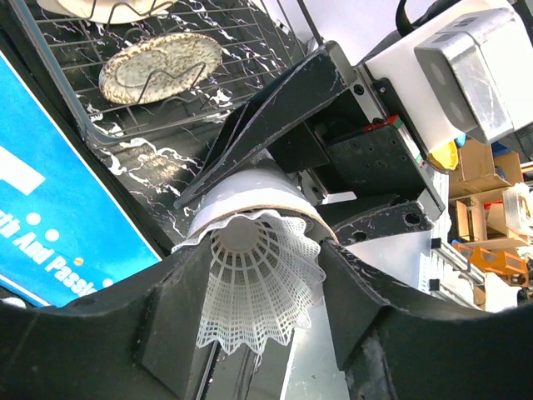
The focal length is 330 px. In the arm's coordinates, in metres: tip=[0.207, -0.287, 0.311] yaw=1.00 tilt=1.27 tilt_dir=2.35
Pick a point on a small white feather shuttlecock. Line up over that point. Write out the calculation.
Small white feather shuttlecock: at (267, 277)
Where the gripper would land: (263, 245)
Offset right in the image ≈ 0.013 m
Offset up in the image ≈ -0.012 m
Image right, in the arm's axes = (cos(yaw), sin(yaw)) = (cos(1.00), sin(1.00)) = (0.540, 0.841)
Image up, in the arm's axes = (-sin(yaw), cos(yaw)) = (-0.841, 0.540)
Move = offset right × image right + offset up × image up = 0.013 × (0.540, 0.841) + (-0.012) × (-0.841, 0.540) = (0.017, 0.004) m
Target = tip + move = (0.207, -0.287) + (0.017, 0.004) = (0.224, -0.283) m
Length of the move = √(0.017² + 0.004²) = 0.017 m
Lined up before moving (within 0.02 m)? 0.017 < 0.02, so yes
